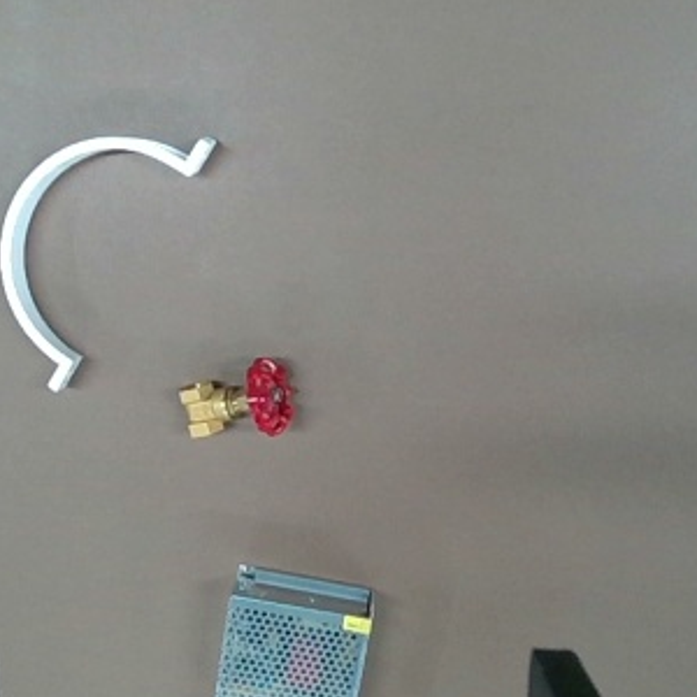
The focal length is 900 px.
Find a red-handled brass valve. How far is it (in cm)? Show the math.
Position in the image: (268, 396)
Endpoints: (180, 399), (291, 396)
Apparent span = sqrt((291 - 180)^2 + (399 - 396)^2) = 111 px
True span ≈ 7.6 cm
Distance = focal length * true span / apparent span = 900 * 7.6 / 111 = 61.6 cm
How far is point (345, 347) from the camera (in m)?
0.618
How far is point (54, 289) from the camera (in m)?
0.623
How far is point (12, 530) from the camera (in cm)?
65.6
